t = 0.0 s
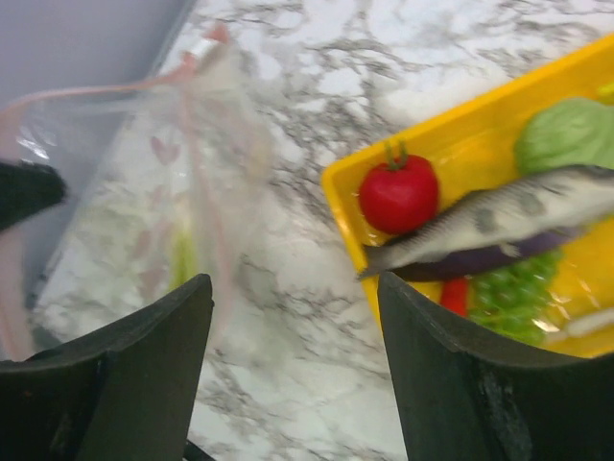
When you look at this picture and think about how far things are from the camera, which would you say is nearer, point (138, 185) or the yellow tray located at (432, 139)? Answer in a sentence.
In the depth comparison of point (138, 185) and the yellow tray located at (432, 139), the closer one is the yellow tray located at (432, 139).
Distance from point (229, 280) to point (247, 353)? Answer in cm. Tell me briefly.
Between point (247, 353) and point (229, 280), the distance is 8.6 centimeters.
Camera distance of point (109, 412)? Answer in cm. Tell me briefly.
Looking through the camera, point (109, 412) is about 7.2 centimeters away.
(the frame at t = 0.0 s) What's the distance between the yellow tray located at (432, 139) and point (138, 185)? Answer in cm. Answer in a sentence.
Taking depth into account, the yellow tray located at (432, 139) and point (138, 185) are 38.0 centimeters apart.
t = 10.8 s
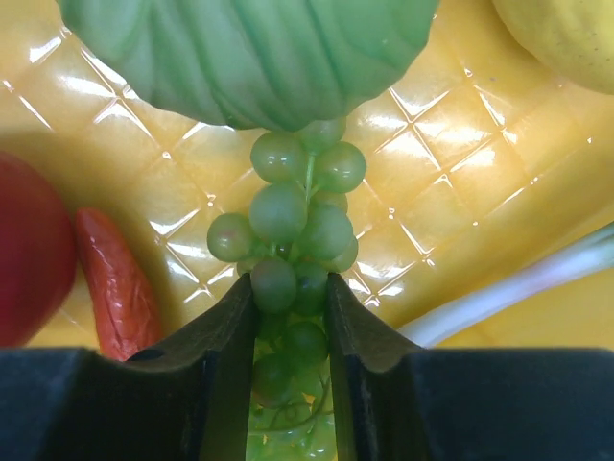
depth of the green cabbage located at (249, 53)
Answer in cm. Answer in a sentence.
The scene depth at the green cabbage located at (249, 53) is 7.2 centimeters.
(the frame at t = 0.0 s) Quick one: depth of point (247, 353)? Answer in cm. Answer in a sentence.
The estimated depth of point (247, 353) from the camera is 42.4 centimeters.
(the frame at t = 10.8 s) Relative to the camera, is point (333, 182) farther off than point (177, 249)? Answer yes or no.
no
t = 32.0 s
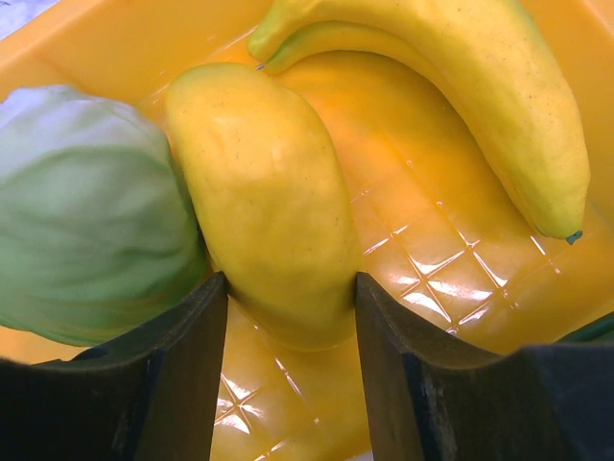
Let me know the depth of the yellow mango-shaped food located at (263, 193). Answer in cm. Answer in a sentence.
The scene depth at the yellow mango-shaped food located at (263, 193) is 11.8 centimeters.
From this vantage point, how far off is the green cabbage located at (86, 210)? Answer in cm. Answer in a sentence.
The green cabbage located at (86, 210) sits 11.2 centimeters from the camera.
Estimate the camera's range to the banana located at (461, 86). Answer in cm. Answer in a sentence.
Seen from the camera, the banana located at (461, 86) lies at a depth of 13.5 centimeters.
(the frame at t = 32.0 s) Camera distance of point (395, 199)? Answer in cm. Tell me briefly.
Point (395, 199) sits 18.7 centimeters from the camera.
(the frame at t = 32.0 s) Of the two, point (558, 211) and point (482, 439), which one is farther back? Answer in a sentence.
Ranking point (558, 211) and point (482, 439) by depth, the farther comes out as point (558, 211).
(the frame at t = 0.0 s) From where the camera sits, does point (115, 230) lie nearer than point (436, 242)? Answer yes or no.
no
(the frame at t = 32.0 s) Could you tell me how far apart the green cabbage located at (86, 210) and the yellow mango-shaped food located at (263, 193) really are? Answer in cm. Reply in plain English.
Straight-line distance, the green cabbage located at (86, 210) to the yellow mango-shaped food located at (263, 193): 5.3 centimeters.
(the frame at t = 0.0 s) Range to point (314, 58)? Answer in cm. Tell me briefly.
The picture puts point (314, 58) at a depth of 47.4 centimeters.
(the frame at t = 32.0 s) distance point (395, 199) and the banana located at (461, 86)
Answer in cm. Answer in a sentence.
The 3D distance between point (395, 199) and the banana located at (461, 86) comes to 6.5 centimeters.
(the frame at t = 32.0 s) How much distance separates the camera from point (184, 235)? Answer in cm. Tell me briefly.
The depth of point (184, 235) is 13.6 centimeters.
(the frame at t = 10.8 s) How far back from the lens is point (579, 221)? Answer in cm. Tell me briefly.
The camera is separated from point (579, 221) by 16.1 centimeters.
